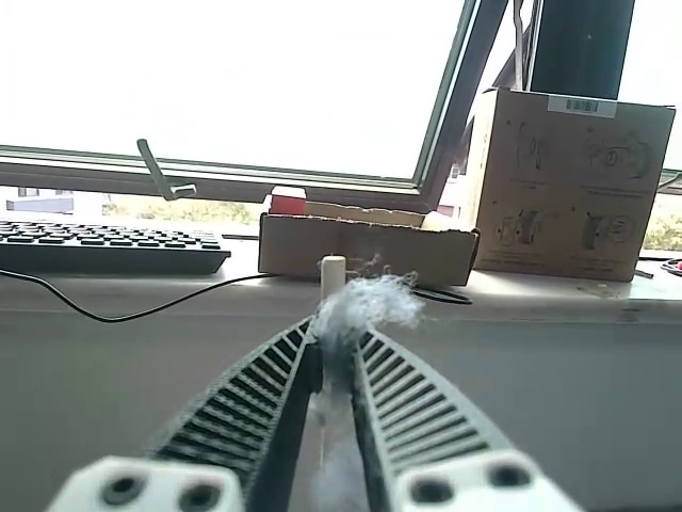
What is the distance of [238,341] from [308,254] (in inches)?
3.95

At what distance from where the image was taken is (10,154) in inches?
25.67

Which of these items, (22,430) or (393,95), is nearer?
(22,430)

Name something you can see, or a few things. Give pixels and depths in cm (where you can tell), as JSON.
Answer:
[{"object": "chopstick", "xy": [333, 272]}, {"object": "keyboard", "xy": [107, 245], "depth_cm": 35.7}]

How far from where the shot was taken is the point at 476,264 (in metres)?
0.488

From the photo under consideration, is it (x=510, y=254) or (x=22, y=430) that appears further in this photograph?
(x=510, y=254)

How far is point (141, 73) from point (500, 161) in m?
0.495

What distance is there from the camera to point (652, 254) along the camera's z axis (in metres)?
0.614

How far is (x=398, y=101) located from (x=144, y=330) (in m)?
0.506

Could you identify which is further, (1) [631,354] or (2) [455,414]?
(1) [631,354]

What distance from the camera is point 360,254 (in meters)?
0.394

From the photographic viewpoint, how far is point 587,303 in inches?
17.02

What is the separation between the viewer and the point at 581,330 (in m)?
0.473

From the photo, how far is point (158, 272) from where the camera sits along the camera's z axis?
37.2cm

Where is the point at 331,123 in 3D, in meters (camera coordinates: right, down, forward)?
(-0.013, -0.200, 0.724)

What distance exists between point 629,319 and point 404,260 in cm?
22.8

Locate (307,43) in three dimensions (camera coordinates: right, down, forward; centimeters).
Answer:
(-4.6, -29.8, 67.6)

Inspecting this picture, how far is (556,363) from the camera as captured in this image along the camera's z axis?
48.5 cm
